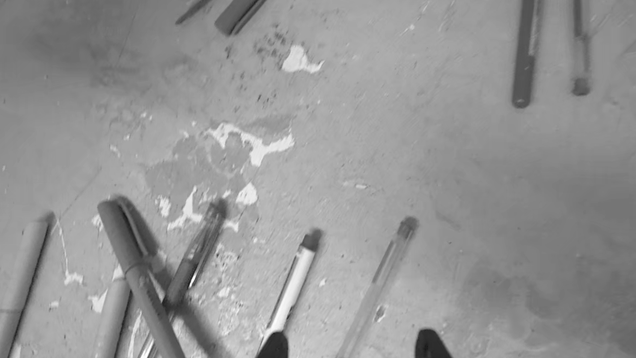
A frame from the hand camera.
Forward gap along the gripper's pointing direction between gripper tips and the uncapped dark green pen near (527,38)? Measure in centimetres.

17.3 centimeters or so.

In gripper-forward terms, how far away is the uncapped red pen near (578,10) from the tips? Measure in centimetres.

18.4 centimeters forward.

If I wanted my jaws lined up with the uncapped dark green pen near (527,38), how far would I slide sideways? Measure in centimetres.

It comes to 11.1 centimeters to the right.

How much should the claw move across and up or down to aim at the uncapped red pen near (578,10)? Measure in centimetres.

14.5 centimeters to the right and 5.4 centimeters up, then it's aligned.

